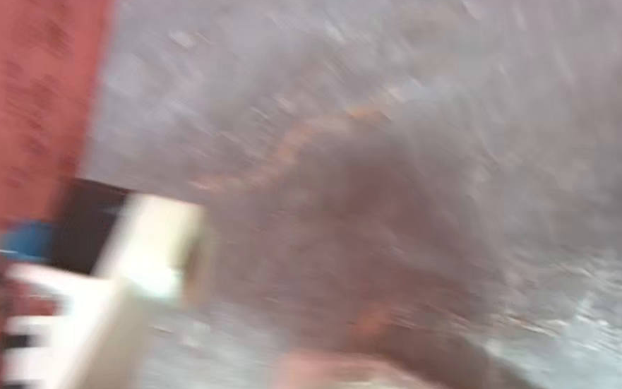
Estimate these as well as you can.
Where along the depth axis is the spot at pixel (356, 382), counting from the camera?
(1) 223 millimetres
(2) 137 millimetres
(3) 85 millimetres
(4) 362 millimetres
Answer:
1
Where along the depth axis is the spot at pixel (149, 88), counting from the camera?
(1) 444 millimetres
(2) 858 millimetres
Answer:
1
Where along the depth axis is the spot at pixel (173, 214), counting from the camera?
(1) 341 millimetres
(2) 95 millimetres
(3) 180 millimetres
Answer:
3
